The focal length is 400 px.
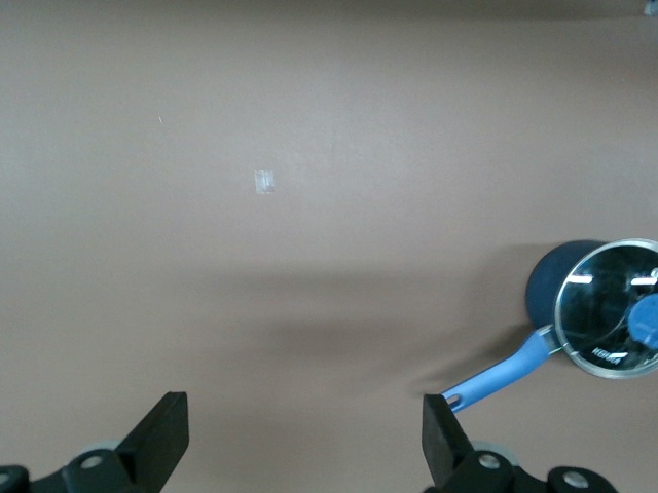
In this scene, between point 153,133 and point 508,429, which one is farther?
point 508,429

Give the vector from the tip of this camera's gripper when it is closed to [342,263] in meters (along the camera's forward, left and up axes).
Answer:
(0.382, -0.025, 0.045)

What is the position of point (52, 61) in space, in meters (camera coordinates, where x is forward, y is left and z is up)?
(0.511, 0.361, 0.246)

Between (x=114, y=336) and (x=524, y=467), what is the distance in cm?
62.5

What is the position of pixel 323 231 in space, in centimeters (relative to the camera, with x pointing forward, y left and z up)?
(54.1, 1.2, 2.6)

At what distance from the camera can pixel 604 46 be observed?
514mm

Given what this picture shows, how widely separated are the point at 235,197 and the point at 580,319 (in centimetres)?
45.8

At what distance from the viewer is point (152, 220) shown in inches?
21.15

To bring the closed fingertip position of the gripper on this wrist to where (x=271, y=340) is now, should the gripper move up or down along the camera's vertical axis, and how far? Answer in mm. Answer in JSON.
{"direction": "down", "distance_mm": 63}

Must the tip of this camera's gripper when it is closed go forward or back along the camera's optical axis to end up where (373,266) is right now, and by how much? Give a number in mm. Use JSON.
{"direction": "forward", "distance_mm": 383}

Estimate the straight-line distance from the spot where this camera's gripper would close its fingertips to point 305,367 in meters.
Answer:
0.41

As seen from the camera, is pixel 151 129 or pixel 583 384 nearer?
pixel 151 129

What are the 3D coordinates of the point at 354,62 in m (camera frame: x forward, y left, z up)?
(0.514, -0.029, 0.245)

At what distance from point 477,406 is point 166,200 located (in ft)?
1.72

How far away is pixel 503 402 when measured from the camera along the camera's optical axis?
57.2cm

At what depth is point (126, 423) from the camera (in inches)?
22.52

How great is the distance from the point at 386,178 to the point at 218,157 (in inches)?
8.84

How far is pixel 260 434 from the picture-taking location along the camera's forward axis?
22.67 inches

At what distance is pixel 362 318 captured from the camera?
0.56 meters

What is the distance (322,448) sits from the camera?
579 millimetres

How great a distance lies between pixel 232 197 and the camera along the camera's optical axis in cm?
53.4

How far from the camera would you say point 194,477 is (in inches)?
22.95

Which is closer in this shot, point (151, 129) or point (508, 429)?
point (151, 129)

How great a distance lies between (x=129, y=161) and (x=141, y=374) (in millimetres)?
297

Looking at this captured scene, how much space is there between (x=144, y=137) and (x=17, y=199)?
194mm
